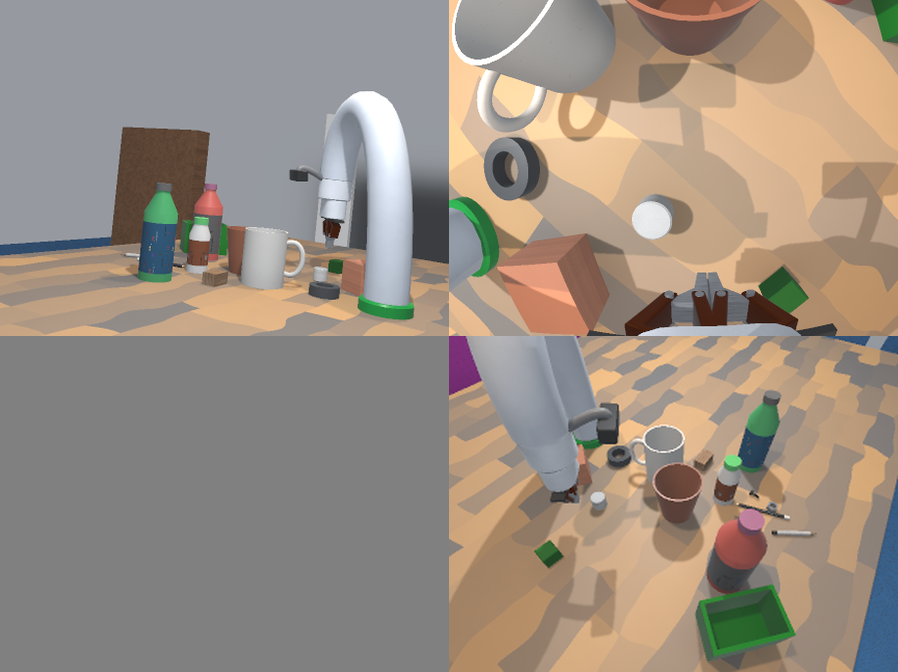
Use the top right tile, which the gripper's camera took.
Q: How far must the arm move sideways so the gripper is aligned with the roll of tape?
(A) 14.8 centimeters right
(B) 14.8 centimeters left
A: B
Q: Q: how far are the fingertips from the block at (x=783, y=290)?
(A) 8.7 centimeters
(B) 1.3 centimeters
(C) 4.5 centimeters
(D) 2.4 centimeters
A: A
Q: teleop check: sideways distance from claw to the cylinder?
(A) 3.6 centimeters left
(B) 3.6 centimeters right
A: A
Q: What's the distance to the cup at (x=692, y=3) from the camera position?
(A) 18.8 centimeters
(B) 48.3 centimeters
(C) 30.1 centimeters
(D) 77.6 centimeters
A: A
